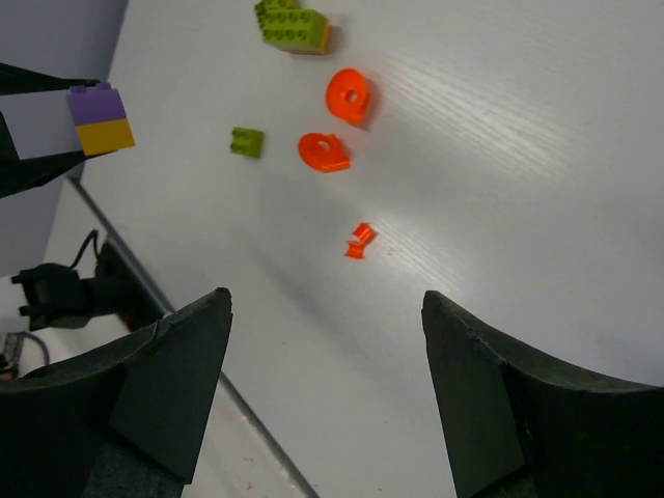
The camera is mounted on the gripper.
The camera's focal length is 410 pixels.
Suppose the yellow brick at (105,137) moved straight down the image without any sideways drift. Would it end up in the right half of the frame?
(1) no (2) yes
1
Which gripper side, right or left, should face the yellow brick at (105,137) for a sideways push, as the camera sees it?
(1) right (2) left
2
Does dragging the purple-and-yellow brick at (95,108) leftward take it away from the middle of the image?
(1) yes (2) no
1
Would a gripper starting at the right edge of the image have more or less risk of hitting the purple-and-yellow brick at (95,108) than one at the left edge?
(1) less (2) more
1
